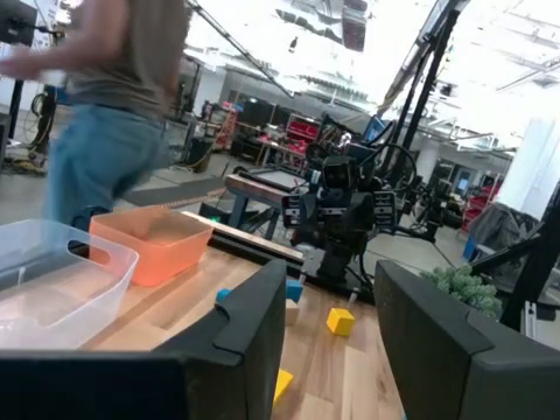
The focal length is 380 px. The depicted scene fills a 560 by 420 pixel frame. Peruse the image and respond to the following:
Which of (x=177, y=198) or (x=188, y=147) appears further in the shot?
(x=188, y=147)

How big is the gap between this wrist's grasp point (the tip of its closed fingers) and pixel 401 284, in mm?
25

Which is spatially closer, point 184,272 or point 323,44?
point 184,272

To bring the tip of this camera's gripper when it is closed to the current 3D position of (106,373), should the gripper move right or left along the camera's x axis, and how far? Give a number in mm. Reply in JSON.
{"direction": "left", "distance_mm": 32}

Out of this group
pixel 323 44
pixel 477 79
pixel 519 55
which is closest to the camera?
pixel 519 55

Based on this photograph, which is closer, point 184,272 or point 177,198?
point 184,272

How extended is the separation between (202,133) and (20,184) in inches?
100.25

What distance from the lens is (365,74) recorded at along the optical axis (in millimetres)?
4945

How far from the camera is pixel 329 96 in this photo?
5.11 metres

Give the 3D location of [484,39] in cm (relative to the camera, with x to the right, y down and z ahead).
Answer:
(234.5, -195.8, 417.7)

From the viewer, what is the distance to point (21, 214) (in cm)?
275.4

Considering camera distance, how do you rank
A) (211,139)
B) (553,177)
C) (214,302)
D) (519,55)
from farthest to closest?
(211,139)
(519,55)
(553,177)
(214,302)

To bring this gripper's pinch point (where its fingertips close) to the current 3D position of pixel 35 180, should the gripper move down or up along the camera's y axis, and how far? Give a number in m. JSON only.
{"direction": "up", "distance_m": 0.288}

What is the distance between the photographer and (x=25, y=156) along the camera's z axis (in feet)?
12.49

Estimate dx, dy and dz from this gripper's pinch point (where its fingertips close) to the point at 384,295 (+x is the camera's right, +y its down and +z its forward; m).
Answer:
(0.010, 0.002, -0.013)

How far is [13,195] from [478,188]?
4.87 m

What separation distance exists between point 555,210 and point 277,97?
16.014 feet

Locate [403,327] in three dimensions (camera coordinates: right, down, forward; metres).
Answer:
(0.028, 0.027, 0.084)

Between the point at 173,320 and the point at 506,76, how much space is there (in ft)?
16.98

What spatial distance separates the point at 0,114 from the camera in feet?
9.86

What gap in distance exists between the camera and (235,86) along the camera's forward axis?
17.460 ft

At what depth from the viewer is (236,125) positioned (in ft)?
17.64

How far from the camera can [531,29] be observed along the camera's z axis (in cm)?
379.8

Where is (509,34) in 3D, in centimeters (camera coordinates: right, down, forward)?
(250.7, -192.1, 396.9)

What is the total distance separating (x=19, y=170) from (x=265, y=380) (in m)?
4.30

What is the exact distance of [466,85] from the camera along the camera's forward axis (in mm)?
4573

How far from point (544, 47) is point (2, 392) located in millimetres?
5209
